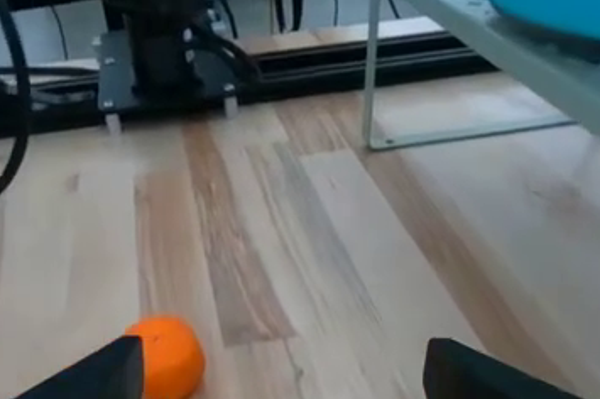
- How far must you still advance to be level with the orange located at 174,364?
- 128 mm
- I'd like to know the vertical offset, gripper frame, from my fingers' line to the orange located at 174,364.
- down: 76 mm
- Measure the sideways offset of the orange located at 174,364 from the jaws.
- left: 40 mm
